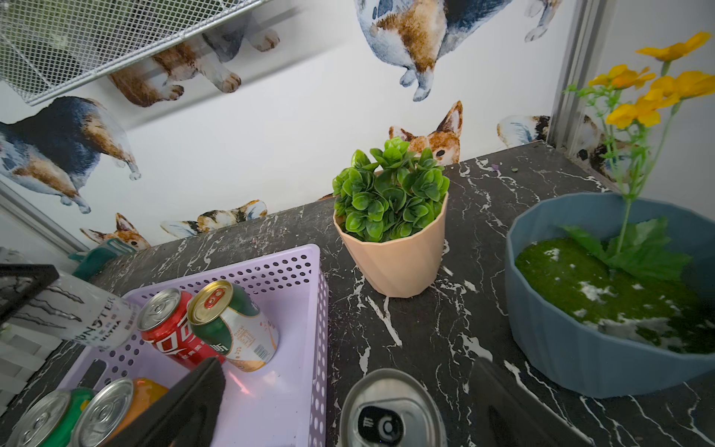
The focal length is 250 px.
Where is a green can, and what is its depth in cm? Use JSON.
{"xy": [227, 320], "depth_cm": 27.5}
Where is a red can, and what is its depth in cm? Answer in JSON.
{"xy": [162, 323], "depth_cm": 28.9}
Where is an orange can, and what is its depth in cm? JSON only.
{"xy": [127, 396], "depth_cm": 23.3}
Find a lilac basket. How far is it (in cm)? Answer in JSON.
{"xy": [274, 399], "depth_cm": 30.4}
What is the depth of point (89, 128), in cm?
52.1
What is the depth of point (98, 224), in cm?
67.7
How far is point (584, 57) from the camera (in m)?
0.410
